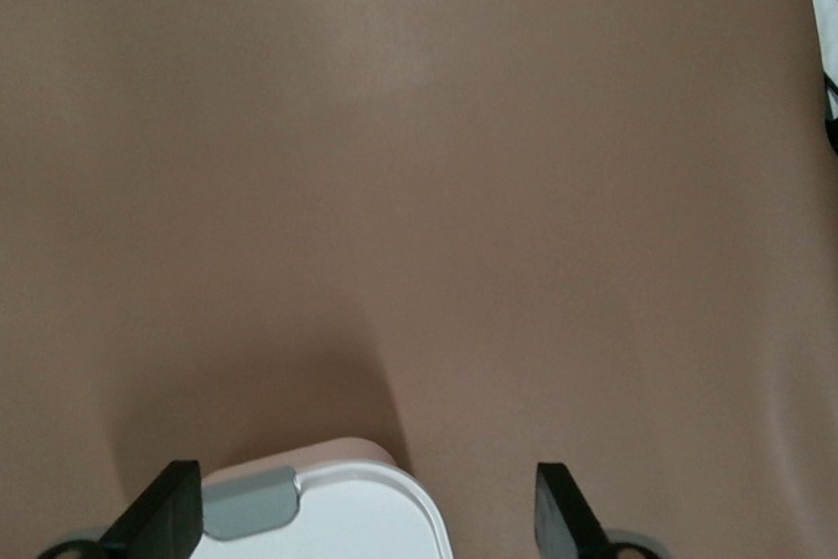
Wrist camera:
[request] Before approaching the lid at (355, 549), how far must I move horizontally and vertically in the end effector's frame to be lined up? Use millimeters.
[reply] Left 21 mm, down 133 mm.
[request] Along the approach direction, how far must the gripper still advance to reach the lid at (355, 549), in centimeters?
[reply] Approx. 19.5 cm.
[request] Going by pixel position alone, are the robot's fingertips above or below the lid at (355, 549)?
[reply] Above.
